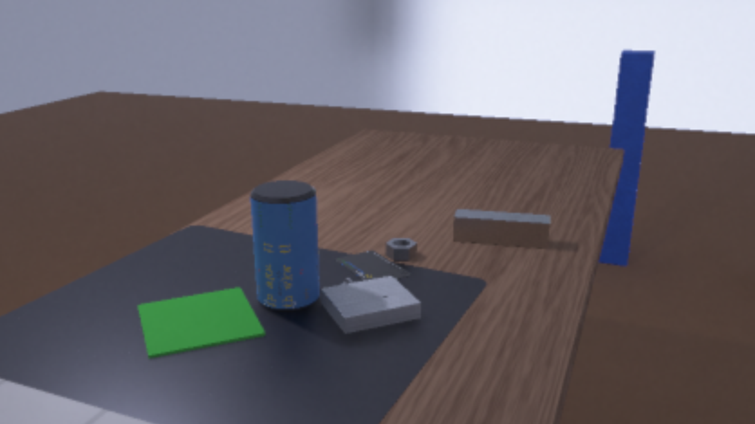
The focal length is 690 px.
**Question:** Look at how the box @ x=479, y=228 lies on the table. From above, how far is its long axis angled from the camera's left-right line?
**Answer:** approximately 13°

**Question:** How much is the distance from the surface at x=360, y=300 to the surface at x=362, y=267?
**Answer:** approximately 11.7 centimeters

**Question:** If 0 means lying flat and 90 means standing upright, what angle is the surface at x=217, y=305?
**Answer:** approximately 0°

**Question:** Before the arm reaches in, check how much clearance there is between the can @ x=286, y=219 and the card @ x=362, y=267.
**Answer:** approximately 5.8 centimeters

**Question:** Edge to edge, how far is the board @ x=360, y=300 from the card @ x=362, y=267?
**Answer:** approximately 1.8 centimeters

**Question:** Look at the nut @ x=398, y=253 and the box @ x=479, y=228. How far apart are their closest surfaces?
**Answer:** approximately 6.5 centimeters

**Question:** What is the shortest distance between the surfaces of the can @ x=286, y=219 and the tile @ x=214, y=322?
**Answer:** approximately 1.0 centimeters

